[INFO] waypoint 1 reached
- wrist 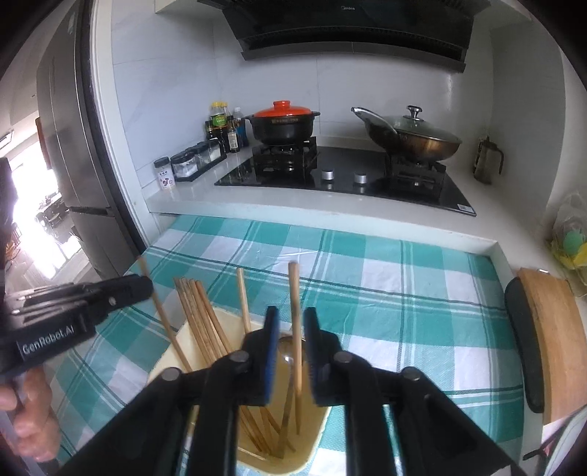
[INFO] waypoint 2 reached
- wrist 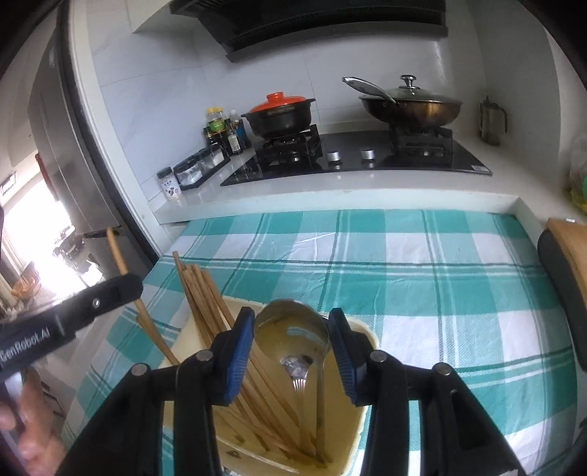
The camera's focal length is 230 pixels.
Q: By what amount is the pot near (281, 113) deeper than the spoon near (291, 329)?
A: around 46.7 centimetres
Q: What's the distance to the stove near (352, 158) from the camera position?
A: around 55.5 centimetres
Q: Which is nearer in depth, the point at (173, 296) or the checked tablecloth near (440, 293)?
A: the checked tablecloth near (440, 293)
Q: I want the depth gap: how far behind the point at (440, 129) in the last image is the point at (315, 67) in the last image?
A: around 21.9 centimetres
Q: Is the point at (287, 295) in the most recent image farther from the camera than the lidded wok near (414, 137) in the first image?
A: no
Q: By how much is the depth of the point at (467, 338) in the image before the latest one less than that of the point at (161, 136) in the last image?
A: 37.5 centimetres
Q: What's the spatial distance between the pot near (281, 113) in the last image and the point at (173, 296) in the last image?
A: around 57.3 centimetres
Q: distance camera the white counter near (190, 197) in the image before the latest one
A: around 60.5 centimetres
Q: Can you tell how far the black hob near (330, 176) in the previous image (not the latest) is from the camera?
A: around 57.1 centimetres
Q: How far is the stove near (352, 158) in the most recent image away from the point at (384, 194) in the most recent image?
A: around 20.0 centimetres
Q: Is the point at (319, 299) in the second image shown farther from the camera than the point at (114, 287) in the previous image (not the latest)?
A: yes
